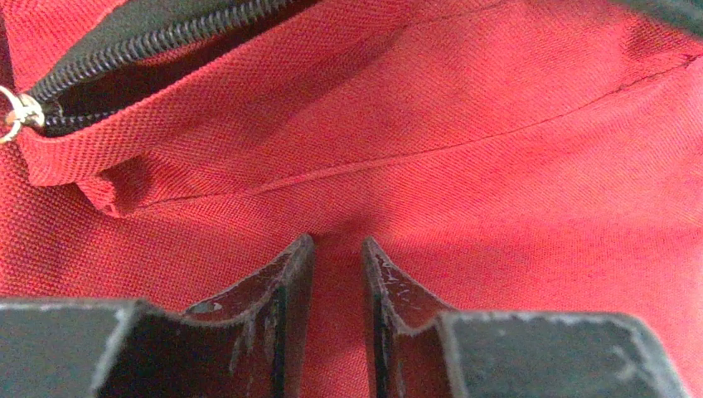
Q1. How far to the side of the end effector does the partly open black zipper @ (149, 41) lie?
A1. Left: 4.6 cm

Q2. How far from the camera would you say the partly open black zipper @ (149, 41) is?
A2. Approx. 9.2 cm

